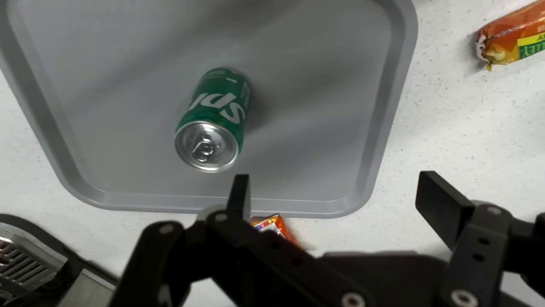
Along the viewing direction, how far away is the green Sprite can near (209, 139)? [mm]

256 mm, roughly.

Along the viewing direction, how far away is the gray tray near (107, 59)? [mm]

325 mm, roughly.

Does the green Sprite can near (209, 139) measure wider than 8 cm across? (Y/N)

N

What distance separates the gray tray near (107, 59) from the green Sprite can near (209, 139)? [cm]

Looks like 16.5 cm.

